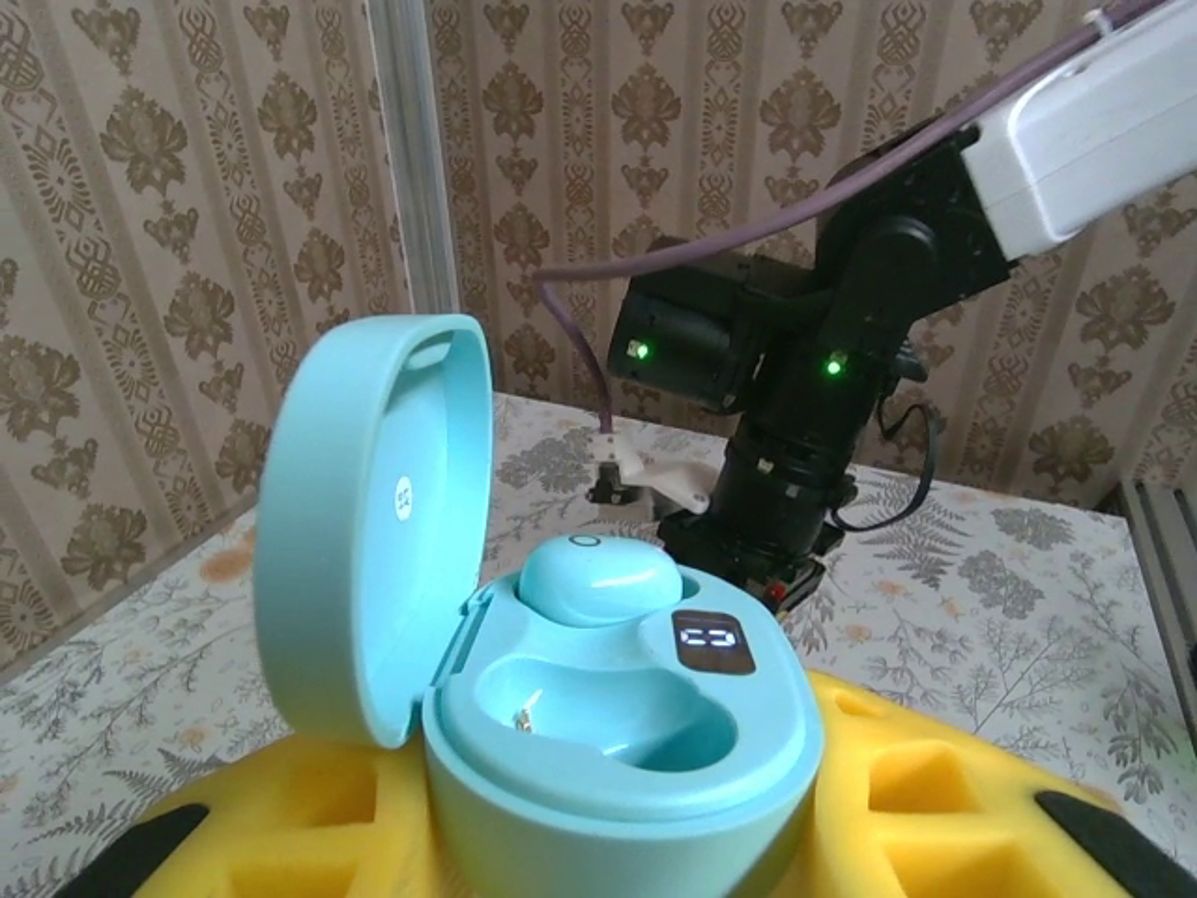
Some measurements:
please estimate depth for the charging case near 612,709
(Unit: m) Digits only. 0.074
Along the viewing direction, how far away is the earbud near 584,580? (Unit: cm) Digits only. 8.7
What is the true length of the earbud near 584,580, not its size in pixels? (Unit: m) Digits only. 0.020
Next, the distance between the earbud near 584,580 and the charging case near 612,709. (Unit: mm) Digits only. 17
